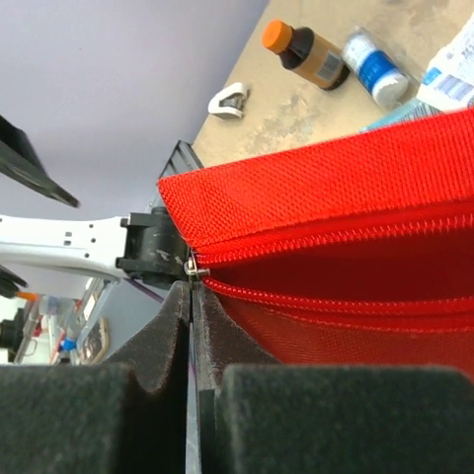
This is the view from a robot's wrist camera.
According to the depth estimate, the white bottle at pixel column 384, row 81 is 38.7cm from the camera.
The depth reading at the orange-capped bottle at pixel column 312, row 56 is 43.6cm.
